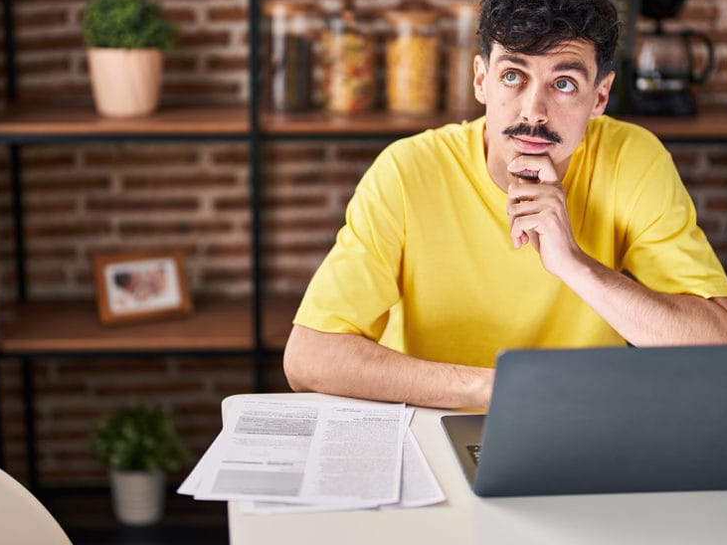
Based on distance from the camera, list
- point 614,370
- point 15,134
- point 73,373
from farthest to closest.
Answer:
1. point 73,373
2. point 15,134
3. point 614,370

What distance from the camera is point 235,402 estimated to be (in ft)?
5.37

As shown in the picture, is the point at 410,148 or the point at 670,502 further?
the point at 410,148

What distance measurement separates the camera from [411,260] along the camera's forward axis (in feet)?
6.42

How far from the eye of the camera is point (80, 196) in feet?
10.1

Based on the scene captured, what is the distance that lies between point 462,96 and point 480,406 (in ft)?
4.44

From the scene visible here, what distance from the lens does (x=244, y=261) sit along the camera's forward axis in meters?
3.16

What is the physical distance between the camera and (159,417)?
305cm

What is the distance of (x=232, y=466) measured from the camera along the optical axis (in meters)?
1.43

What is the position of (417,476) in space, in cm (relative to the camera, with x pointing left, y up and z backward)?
(-7, -26, -143)

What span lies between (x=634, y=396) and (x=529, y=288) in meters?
0.66

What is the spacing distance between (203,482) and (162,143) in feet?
5.95

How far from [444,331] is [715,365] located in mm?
739

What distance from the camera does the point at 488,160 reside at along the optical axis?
198 centimetres

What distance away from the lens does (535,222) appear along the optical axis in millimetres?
1810

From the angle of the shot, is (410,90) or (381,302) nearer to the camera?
(381,302)

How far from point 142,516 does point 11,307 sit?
0.67m

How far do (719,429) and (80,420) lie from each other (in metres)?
2.25

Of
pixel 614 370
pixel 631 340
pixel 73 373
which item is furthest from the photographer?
pixel 73 373

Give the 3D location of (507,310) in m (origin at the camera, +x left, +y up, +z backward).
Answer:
(-0.25, -0.07, -1.98)

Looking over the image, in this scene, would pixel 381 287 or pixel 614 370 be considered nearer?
pixel 614 370

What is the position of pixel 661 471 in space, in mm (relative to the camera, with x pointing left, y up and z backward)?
(-366, -244, -1409)

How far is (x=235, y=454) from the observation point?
4.78 feet
